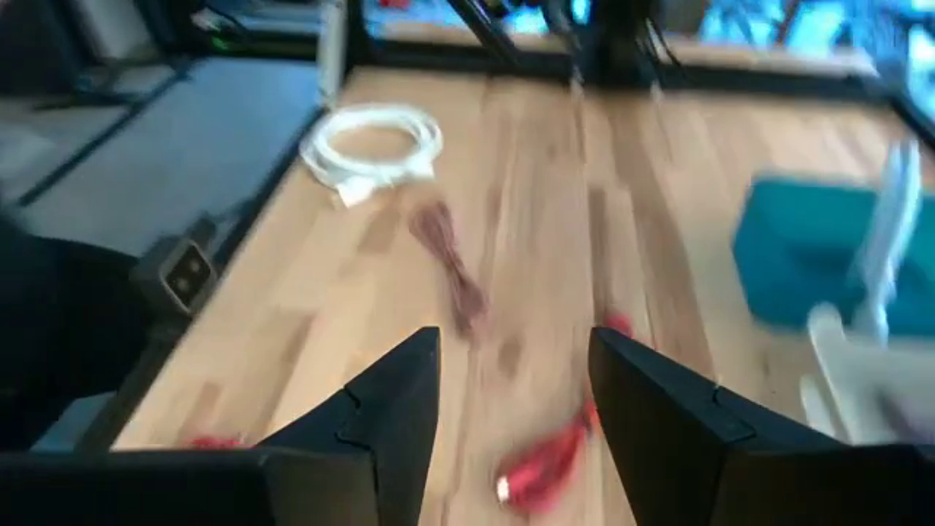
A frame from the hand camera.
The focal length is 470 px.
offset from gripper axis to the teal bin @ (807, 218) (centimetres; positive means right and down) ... [+29.0, +5.6]
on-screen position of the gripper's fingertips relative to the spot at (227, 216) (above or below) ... below
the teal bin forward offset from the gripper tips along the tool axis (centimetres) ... 32.0
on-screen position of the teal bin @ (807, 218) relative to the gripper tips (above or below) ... above
